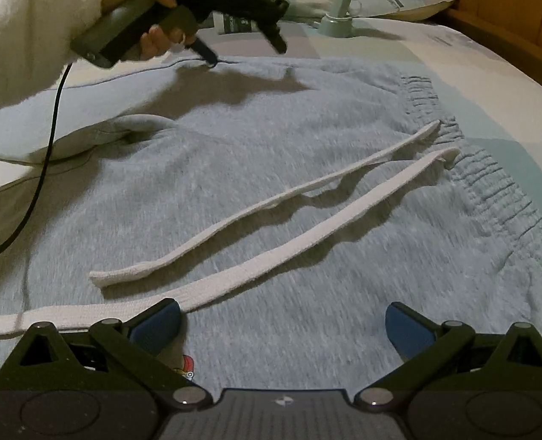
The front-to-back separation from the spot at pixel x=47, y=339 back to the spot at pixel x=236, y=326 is 6.6 cm.
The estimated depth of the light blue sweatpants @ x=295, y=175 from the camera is 20.2 cm.
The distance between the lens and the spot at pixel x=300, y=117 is 25.5 cm.
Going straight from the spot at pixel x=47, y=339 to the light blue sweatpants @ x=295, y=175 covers 16.7 cm.
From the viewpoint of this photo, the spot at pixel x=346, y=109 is 26.2 cm away.
